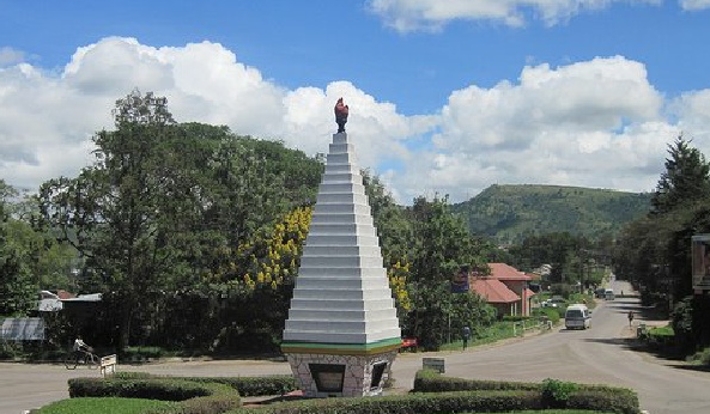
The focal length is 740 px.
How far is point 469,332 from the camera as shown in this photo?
4607 cm

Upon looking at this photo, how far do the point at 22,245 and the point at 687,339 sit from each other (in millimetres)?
36369

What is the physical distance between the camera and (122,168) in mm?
38612

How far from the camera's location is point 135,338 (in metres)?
43.9

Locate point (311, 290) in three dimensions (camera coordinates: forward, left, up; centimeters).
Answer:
(1996, 116, -224)

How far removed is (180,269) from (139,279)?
2.14 meters

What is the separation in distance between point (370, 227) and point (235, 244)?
21968 mm

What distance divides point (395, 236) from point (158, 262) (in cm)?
1373

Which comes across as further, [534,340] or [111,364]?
[534,340]

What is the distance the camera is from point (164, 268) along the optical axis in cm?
3859

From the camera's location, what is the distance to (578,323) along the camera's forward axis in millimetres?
61284

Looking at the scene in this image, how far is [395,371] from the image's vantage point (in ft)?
104

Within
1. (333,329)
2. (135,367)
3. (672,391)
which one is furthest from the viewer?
(135,367)

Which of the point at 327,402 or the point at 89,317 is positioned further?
the point at 89,317

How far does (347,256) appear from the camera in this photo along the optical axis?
64.8ft

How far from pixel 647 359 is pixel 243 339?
2206 cm

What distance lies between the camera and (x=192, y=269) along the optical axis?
1558 inches

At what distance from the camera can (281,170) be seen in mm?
69806

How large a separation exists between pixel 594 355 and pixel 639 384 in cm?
1318

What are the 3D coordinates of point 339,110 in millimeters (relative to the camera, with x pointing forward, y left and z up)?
(21447, 452, 2772)

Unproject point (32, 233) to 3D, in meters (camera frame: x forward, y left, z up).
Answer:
(45.62, 20.09, -1.68)

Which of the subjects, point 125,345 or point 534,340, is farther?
point 534,340

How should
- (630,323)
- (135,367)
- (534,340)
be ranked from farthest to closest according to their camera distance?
(630,323)
(534,340)
(135,367)
